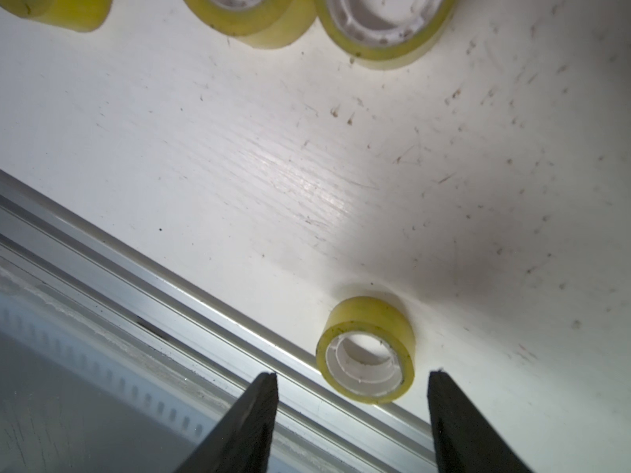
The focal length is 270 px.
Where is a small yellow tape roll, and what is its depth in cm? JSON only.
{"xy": [371, 378], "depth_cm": 13.0}
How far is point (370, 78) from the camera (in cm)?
9.5
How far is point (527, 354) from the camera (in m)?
0.120
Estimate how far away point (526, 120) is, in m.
0.089
